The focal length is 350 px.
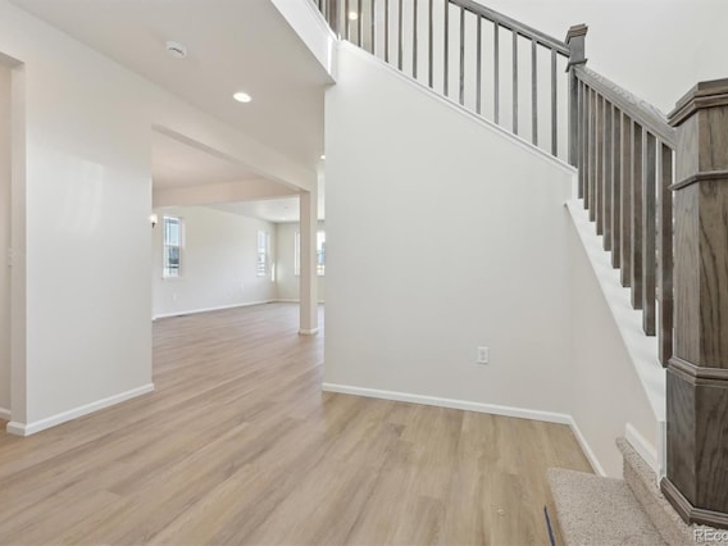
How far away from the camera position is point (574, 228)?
2068mm

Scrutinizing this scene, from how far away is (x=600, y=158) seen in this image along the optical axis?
178 cm

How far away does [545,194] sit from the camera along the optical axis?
7.54 feet

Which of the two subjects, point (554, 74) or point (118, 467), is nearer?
point (118, 467)

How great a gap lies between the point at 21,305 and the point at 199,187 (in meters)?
4.65

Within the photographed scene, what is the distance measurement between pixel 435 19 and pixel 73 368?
14.2 ft

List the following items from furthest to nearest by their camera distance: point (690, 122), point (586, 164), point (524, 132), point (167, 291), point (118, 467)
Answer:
point (167, 291)
point (524, 132)
point (586, 164)
point (118, 467)
point (690, 122)

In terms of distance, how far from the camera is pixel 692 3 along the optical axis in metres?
2.90

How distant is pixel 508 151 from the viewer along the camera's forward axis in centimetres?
237

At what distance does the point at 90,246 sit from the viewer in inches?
93.3

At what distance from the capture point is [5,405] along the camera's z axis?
2.29 meters

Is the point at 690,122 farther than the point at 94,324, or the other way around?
the point at 94,324

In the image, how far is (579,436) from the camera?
198cm

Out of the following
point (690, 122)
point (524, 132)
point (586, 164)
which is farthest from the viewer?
point (524, 132)

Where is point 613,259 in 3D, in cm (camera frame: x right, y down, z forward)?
(115, -6, 160)

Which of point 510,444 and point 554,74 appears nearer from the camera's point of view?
point 510,444

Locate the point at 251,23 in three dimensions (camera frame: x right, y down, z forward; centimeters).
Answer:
(-67, -150, 211)

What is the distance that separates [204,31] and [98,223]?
145cm

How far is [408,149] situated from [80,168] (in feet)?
7.31

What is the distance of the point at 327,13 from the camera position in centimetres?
293

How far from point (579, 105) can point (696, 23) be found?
1882mm

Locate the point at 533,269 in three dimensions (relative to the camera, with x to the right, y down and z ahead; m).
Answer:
(1.13, -0.02, 2.31)

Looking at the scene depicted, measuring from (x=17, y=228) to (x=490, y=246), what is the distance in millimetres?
2923
